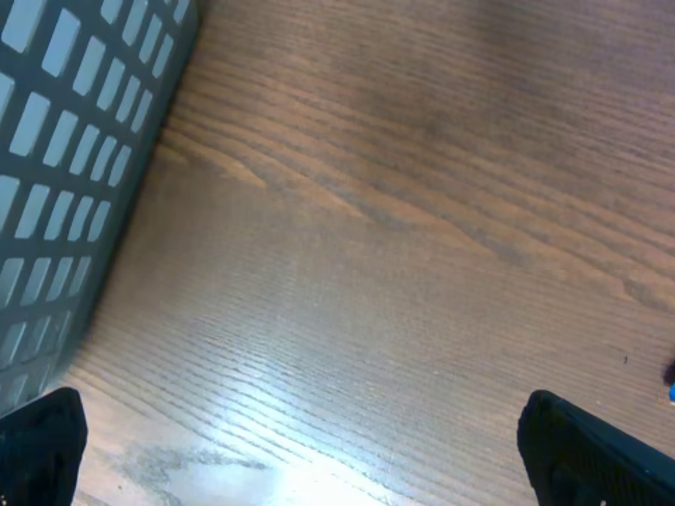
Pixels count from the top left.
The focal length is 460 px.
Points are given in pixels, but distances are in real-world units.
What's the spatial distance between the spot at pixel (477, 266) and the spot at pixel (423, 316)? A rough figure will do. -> 2 inches
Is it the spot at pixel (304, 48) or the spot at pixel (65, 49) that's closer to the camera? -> The spot at pixel (65, 49)
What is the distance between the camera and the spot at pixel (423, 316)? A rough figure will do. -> 12 inches
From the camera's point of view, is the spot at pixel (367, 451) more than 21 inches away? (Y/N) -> N
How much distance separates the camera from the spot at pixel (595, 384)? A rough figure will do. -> 12 inches
